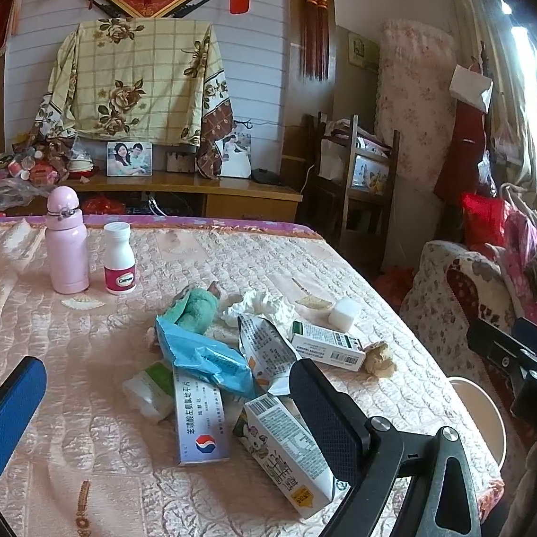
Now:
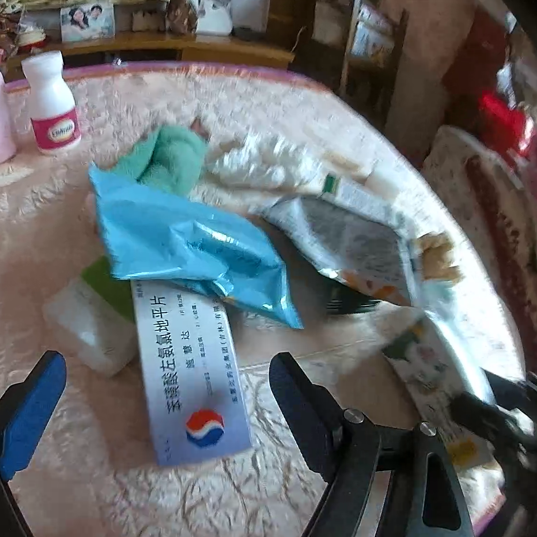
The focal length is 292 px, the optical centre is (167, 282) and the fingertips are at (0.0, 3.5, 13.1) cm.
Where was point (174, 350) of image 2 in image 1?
[192, 406]
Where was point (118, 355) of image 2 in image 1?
[162, 411]
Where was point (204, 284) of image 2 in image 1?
[208, 376]
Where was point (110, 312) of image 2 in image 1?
[160, 391]
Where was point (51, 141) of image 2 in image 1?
[117, 285]
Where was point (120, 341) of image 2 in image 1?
[164, 405]
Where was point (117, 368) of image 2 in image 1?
[161, 417]
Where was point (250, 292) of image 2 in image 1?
[232, 382]
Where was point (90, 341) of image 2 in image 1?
[149, 401]
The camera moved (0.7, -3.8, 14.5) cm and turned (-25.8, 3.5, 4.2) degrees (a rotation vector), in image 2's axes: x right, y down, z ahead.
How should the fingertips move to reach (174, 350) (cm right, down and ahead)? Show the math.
Same point in image 1: (192, 406)
Lens distortion: too large to triangulate
Depth ~ 12.9 cm
Right of the camera = (x - centre x) * depth / focal length = (174 - 167) * 12.9 / 292 = 0.3 cm
Down from the camera = (y - centre y) * depth / focal length = (350 - 282) * 12.9 / 292 = 3.0 cm
Offset = (right, down, depth) - fingertips = (0.3, 3.0, 12.9) - (0.0, 3.5, 13.1) = (0.3, -0.5, -0.2) cm
Would closing now pinch that exact spot? yes
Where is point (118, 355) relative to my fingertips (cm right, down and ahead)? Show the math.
Same point in image 1: (162, 411)
Lens distortion: too large to triangulate
Depth ~ 14.0 cm
Right of the camera = (x - centre x) * depth / focal length = (118 - 167) * 14.0 / 292 = -2.3 cm
Down from the camera = (y - centre y) * depth / focal length = (355 - 282) * 14.0 / 292 = 3.5 cm
Offset = (right, down, depth) - fingertips = (-2.3, 3.5, 14.0) - (0.0, 3.5, 13.1) = (-2.3, 0.0, 0.9) cm
Would closing now pinch that exact spot? maybe
